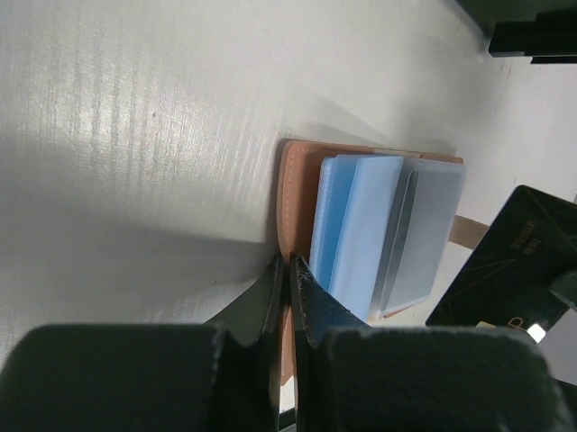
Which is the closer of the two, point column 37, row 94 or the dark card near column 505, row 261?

point column 37, row 94

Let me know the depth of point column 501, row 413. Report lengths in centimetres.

2.8 centimetres

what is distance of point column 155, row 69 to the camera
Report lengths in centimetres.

9.6 centimetres

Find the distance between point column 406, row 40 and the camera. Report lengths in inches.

6.3 inches

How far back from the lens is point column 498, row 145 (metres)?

0.274 metres

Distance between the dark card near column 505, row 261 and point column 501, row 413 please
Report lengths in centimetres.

17.8 centimetres

